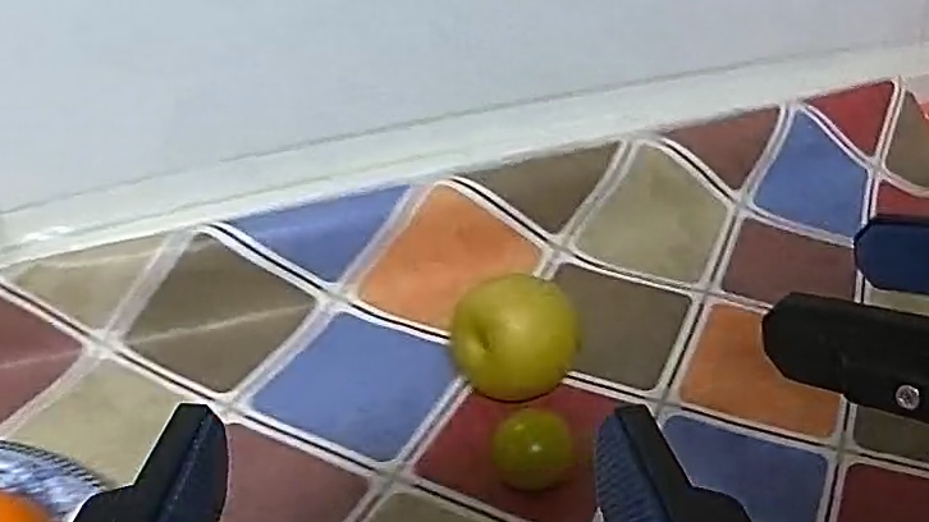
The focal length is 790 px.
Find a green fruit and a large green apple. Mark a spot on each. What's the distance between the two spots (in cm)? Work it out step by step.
Green fruit: at (530, 444), depth ~ 25.7 cm
Large green apple: at (516, 334), depth ~ 28.1 cm
Difference across the image ~ 3.5 cm
Depth difference = 28.1 - 25.7 = 2.4 cm
Straight-line distance = sqrt(difference across the image**2 + depth difference**2) = sqrt(3.5**2 + 2.4**2) = 4.2 cm
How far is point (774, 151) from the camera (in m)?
0.402
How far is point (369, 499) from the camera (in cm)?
26.5
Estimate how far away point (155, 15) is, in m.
0.310
